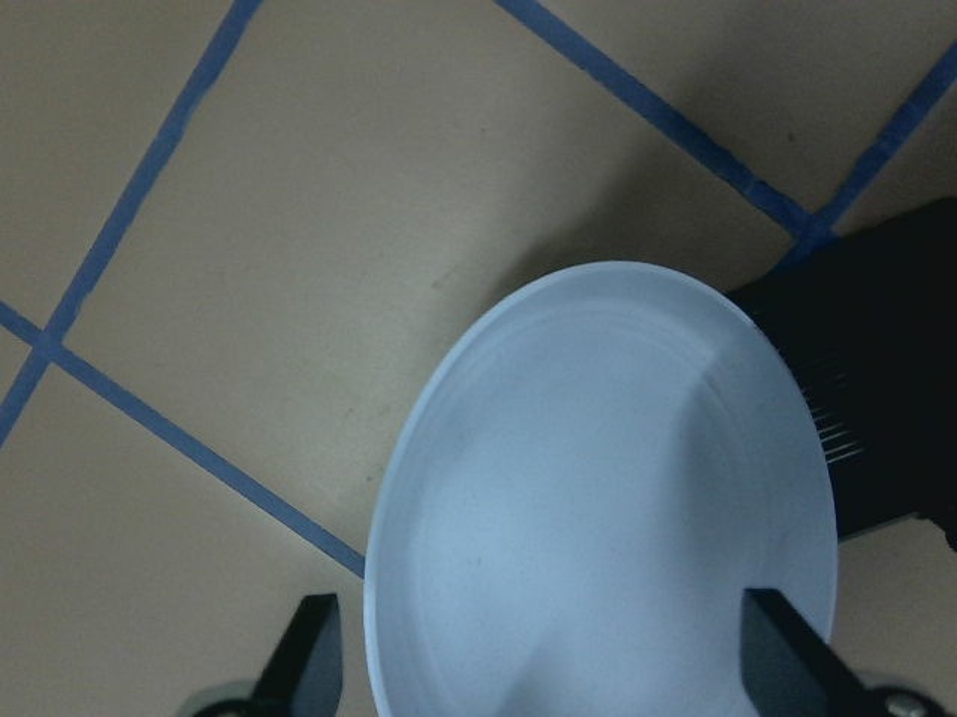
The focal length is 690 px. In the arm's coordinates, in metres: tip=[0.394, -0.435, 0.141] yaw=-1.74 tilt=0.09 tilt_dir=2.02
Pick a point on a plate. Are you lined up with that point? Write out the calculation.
Plate: pixel (606, 469)
Going straight down, the gripper lands at: (537, 459)
Gap right in the image: about 0.027 m
Gap up in the image: about -0.006 m
Image right, in the arm's axes = (cos(yaw), sin(yaw)) = (cos(-1.74), sin(-1.74)) = (-0.168, -0.986)
Image up, in the arm's axes = (-sin(yaw), cos(yaw)) = (0.986, -0.168)
Move = gap right * image right + gap up * image up = 0.027 * (-0.168, -0.986) + (-0.006) * (0.986, -0.168) = (-0.010, -0.026) m
Target = tip + move = (0.394, -0.435) + (-0.010, -0.026) = (0.384, -0.461) m
Distance to move = sqrt((-0.010)^2 + (-0.026)^2) = 0.028 m
Lined up (within 0.02 m)? 0.028 >= 0.02, so no
